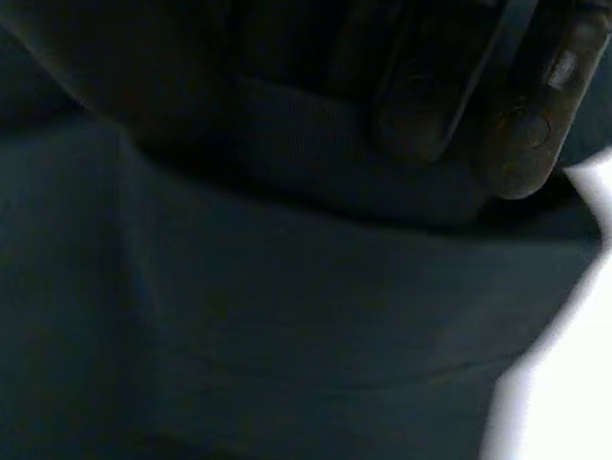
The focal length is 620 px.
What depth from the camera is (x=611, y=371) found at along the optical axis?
0.866ft

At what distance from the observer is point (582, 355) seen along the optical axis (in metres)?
0.26

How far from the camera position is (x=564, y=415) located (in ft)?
0.78

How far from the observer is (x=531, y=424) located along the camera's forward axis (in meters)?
0.23
